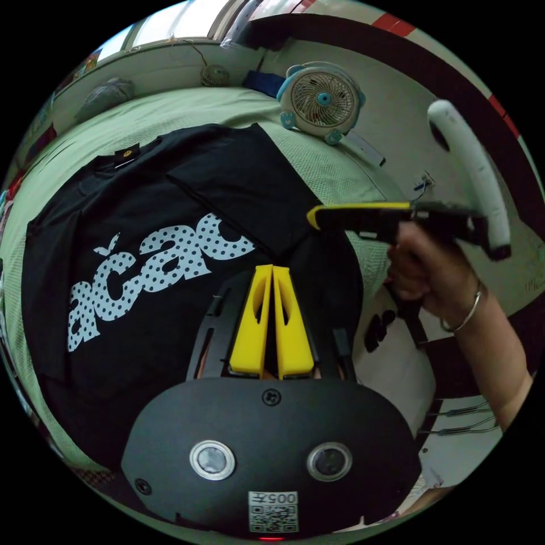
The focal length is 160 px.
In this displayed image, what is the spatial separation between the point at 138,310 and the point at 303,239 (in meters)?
0.275

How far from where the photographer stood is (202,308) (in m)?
0.186

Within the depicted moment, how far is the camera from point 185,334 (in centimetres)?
16.6

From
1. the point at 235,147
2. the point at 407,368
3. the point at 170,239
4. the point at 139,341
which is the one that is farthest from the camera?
the point at 407,368

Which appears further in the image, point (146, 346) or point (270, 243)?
point (270, 243)

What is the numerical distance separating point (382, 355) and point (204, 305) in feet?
4.613

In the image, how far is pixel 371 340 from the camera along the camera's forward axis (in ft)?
3.315

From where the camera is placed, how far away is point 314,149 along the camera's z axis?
18.28 inches

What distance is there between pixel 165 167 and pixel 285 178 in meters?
0.260

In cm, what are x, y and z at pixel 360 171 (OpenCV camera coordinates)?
(35.5, -44.5, 53.3)

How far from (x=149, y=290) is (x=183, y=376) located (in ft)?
0.380

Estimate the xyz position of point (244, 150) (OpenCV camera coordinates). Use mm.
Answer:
(-75, -307, 313)

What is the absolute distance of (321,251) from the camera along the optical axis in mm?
280

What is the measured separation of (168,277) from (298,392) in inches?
8.17

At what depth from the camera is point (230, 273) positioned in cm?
21.6

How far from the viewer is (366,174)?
0.552 meters

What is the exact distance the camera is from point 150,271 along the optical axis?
0.181 m

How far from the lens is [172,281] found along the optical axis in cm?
18.5

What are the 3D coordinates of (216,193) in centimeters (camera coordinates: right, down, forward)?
(-10.7, -14.9, 25.1)

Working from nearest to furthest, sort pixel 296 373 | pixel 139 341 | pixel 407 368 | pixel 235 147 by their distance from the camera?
1. pixel 296 373
2. pixel 139 341
3. pixel 235 147
4. pixel 407 368

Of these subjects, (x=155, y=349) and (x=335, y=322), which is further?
(x=335, y=322)

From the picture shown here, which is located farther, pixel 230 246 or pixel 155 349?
pixel 230 246

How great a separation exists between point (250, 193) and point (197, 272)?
17.8cm
